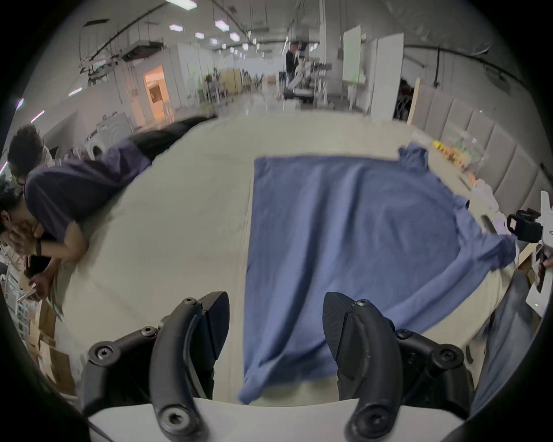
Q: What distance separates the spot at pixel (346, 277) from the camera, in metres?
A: Close to 0.198 metres.
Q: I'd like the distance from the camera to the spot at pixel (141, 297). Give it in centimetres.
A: I'd estimate 18.0 centimetres.
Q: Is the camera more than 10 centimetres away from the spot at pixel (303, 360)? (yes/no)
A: Yes
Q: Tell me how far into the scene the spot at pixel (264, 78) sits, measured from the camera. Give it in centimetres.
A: The spot at pixel (264, 78) sits about 466.0 centimetres away.
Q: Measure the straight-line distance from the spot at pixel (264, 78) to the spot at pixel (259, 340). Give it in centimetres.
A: About 716.6 centimetres apart.
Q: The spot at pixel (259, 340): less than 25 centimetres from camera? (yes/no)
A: Yes
